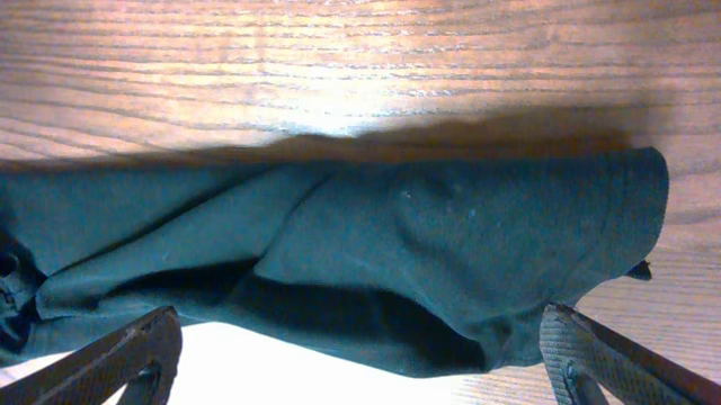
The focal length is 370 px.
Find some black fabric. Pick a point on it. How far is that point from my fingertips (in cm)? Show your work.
Where the fingertips would meet: at (356, 334), depth ≈ 9.5 cm
Black fabric: at (394, 264), depth ≈ 18.2 cm
Ahead = object depth - fingertip depth = 18.2 - 9.5 = 8.7 cm
Right of the fingertips ≈ 1.9 cm
Down from the fingertips ≈ -0.3 cm
Straight-line distance = √(ahead² + right² + down²) = √(8.7² + 1.9² + (-0.3)²) = 8.9 cm
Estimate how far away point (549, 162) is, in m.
0.161
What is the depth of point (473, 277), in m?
0.174
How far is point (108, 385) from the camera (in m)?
0.071
